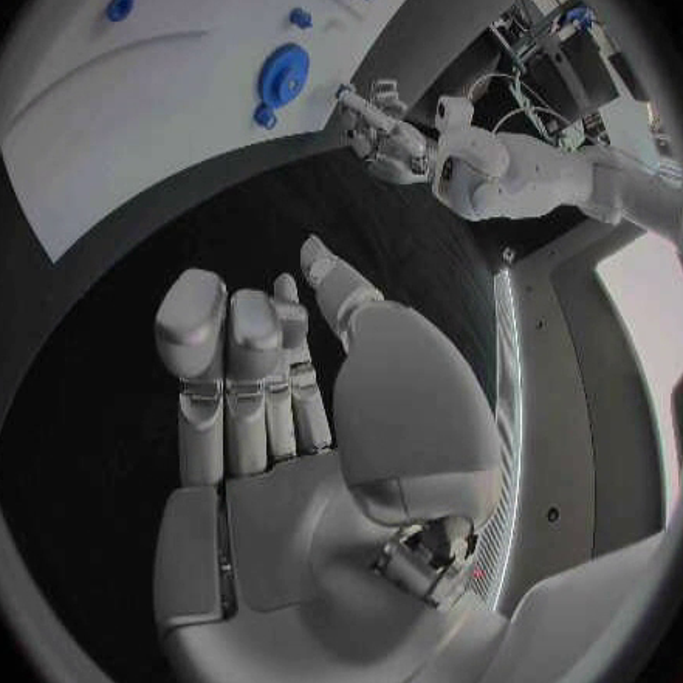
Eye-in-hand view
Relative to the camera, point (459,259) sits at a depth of 164.6 cm.
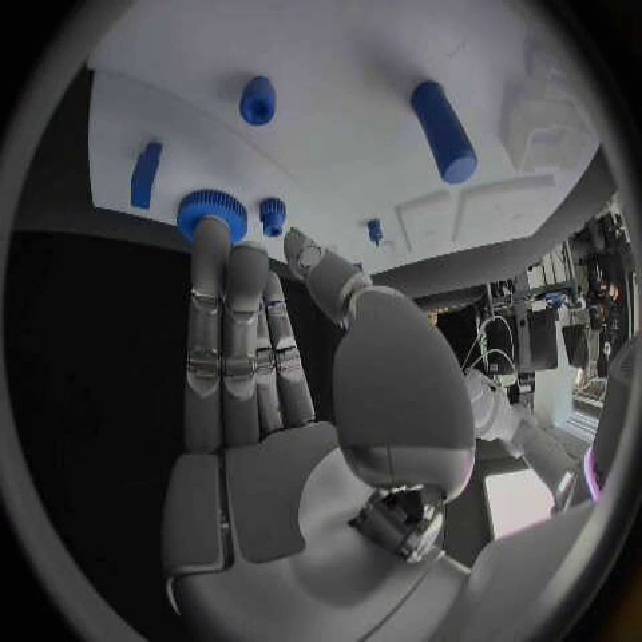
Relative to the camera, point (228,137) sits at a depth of 7.3 cm.
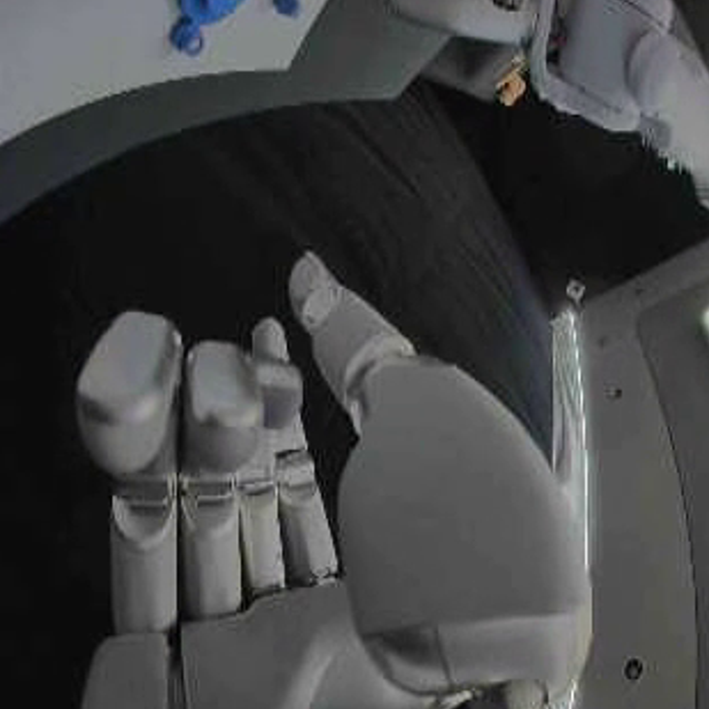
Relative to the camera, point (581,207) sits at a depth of 213.9 cm.
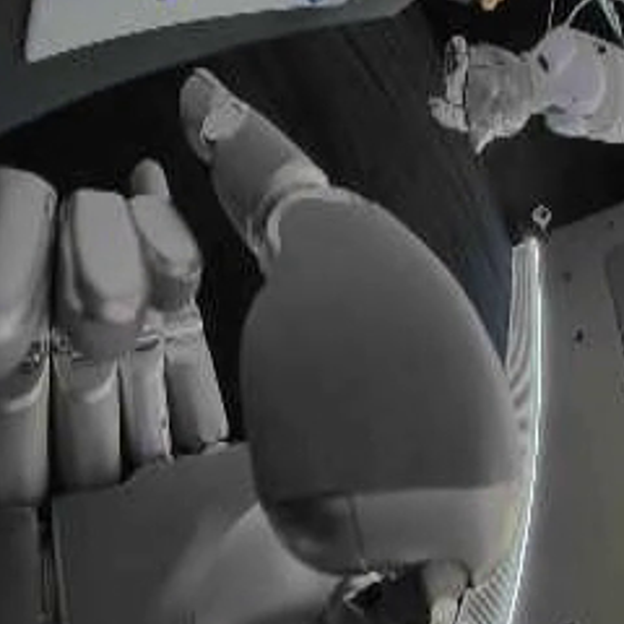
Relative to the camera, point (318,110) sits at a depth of 105.8 cm.
